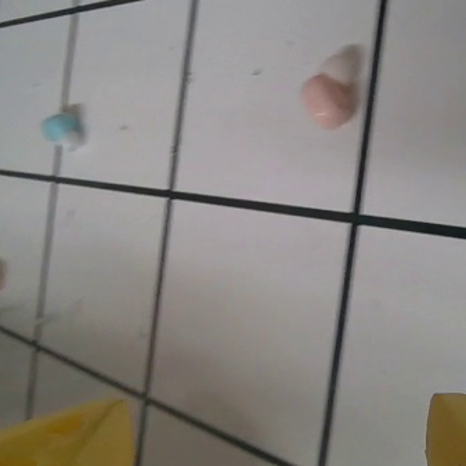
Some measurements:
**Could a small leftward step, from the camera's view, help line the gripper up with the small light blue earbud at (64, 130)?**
yes

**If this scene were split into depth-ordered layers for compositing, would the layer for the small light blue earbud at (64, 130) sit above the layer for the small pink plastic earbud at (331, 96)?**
no

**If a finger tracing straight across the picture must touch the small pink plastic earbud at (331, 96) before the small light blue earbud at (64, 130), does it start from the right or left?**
right

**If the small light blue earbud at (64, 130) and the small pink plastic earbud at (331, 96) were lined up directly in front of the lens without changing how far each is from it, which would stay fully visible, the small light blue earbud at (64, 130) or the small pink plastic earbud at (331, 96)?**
the small pink plastic earbud

